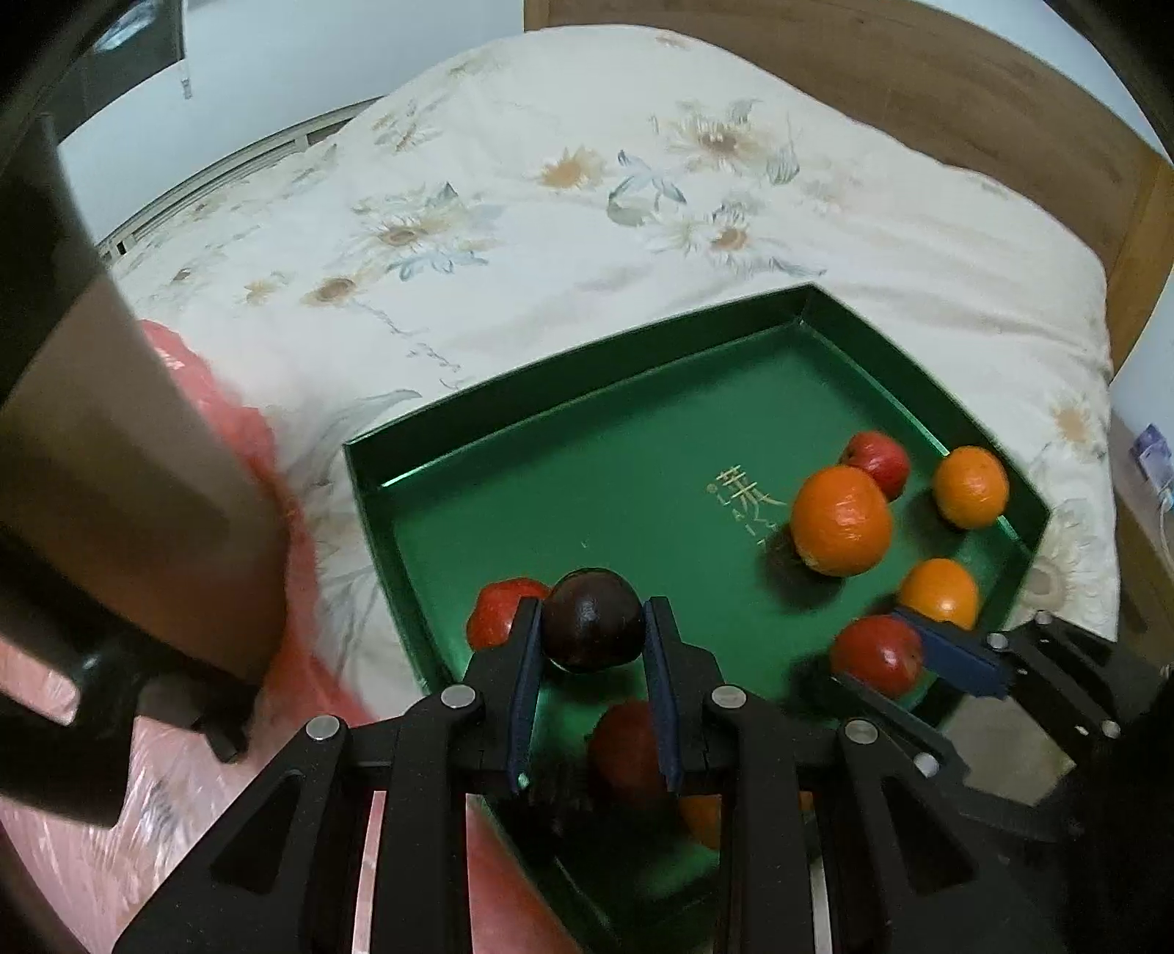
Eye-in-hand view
**Question:** On a slide of this picture viewed from its printed side, which way from the red apple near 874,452 is the dark brown round fruit near 593,624, left or right?
**Answer:** left

**Question:** Which side of the red apple would you tap to send it away from the middle of the picture, left or right?
**Answer:** left

**Question:** If this photo were rotated 180 degrees, which would then sit nearer the top edge, the red apple or the dark brown round fruit near 593,624?
**Answer:** the dark brown round fruit

**Question:** Someone ordered these by distance from the lens, farthest first: the red apple, then the dark brown round fruit near 593,624. Is that correct or wrong?
**Answer:** correct

